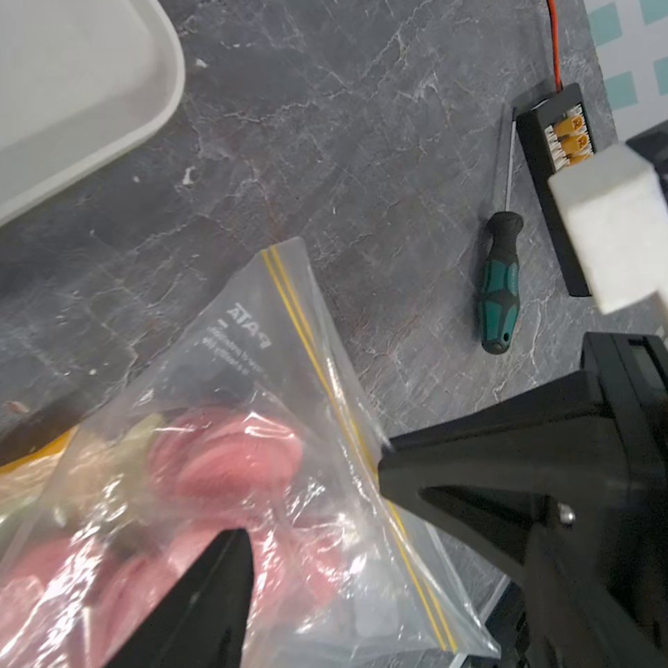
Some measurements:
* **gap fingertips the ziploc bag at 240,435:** 99 mm.
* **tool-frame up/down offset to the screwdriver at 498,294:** 43 mm down.
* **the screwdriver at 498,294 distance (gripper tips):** 215 mm.
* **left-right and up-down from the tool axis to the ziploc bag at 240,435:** 54 mm left, 37 mm down.
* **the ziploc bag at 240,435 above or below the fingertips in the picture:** Above.
